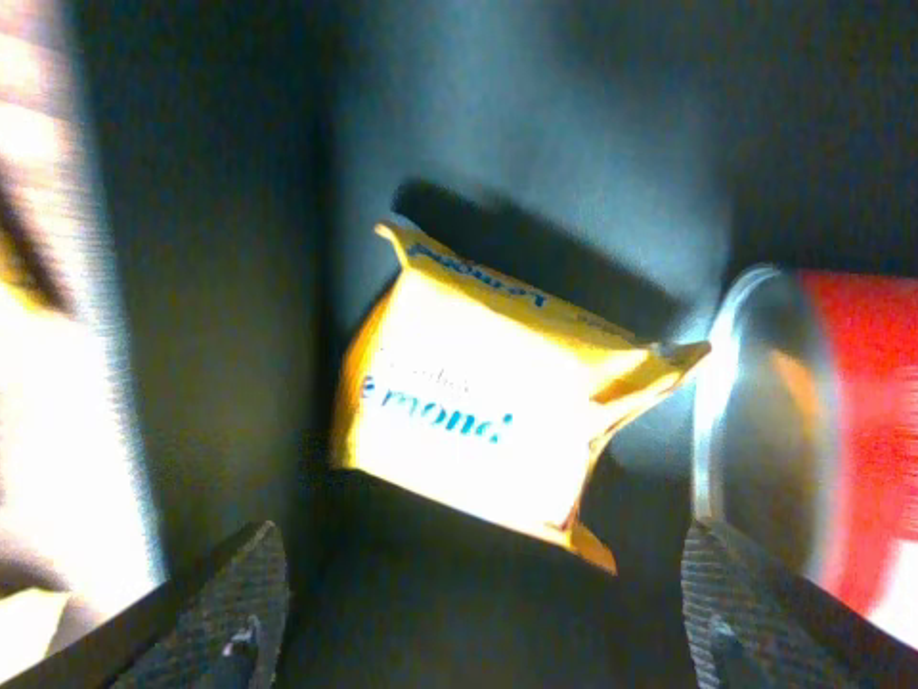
**Question:** you're the gripper. is the container at 896,391 less than 13 cm from your fingertips? Return a boolean.
**Answer:** true

**Question:** How far into the scene is the crinkled yellow snack packet at 496,381, counting from the camera? Use centimetres. Digits only.
**Answer:** 12.2

**Question:** Are the gripper and the crinkled yellow snack packet at 496,381 aligned to within 3 cm? Return a boolean.
**Answer:** true

